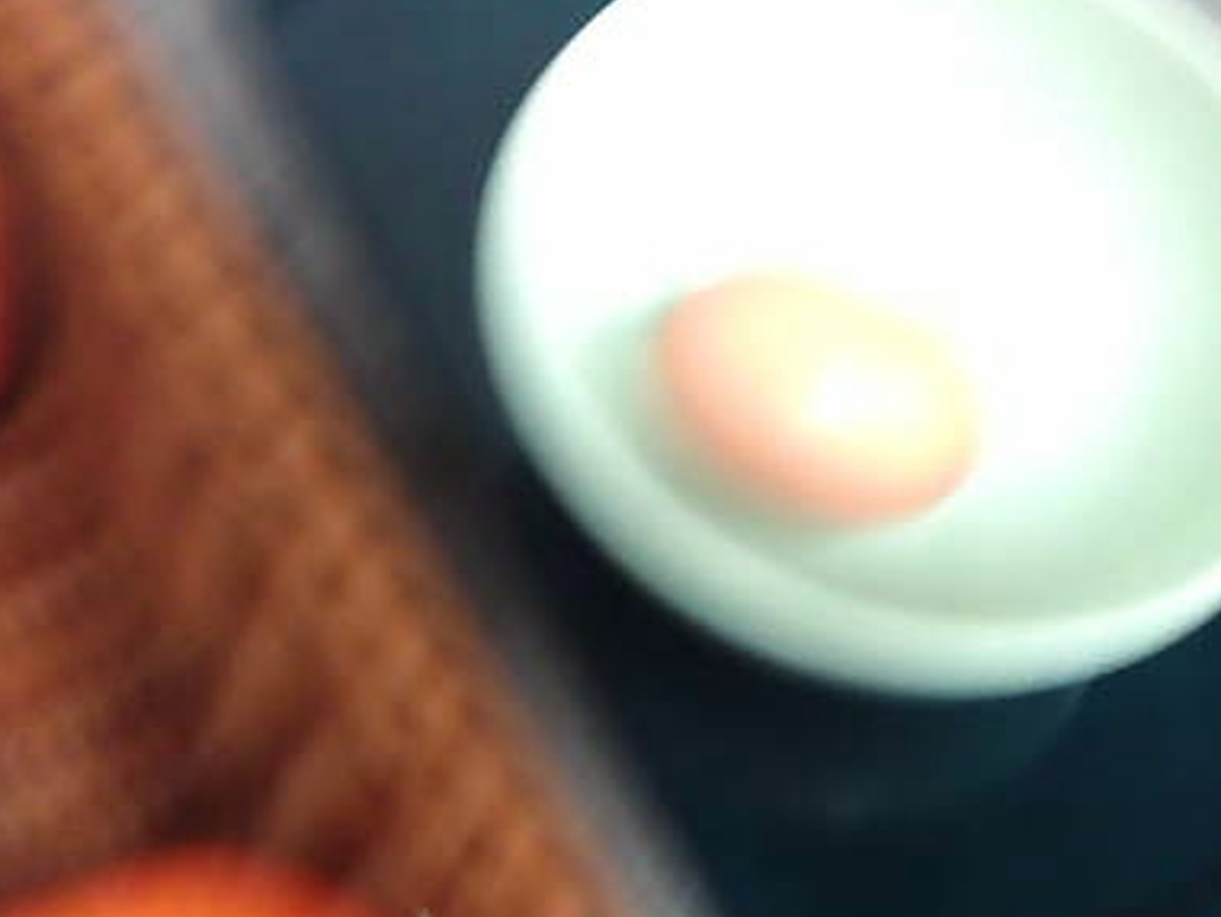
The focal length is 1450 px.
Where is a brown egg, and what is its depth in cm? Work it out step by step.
Location: (831, 408)
Edge pixels: (658, 345), (975, 457)
Apparent span = √((975 − 658)² + (457 − 345)²) = 336 px
True span ≈ 6.2 cm
Distance = focal length × true span / apparent span = 1450 × 6.2 / 336 = 26.8 cm
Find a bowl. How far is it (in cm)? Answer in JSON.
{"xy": [930, 107], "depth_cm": 28.5}
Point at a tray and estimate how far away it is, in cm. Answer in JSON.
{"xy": [918, 867], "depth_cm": 26.3}
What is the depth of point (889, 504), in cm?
26.3
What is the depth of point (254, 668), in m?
0.23
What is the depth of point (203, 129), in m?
0.29
